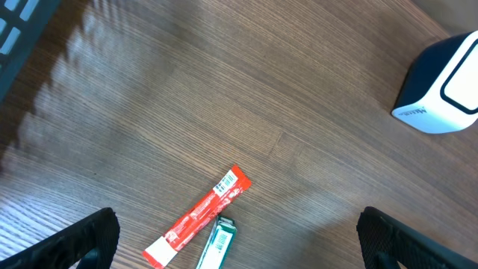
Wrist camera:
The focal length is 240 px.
Compared with the jaws, the green packet near (222, 232) is off to the left.
The forward offset of the green packet near (222, 232) from the gripper's fingertips along the approach axis is 132 millimetres.
To be level with the orange-red tissue pack near (234, 183), the gripper must still advance 185 millimetres.
Measured left/right from the fingertips, the orange-red tissue pack near (234, 183) sits 6 millimetres left.
In the eye-in-hand camera, the up/down gap between the gripper's aim and the green packet near (222, 232) is 153 millimetres down.
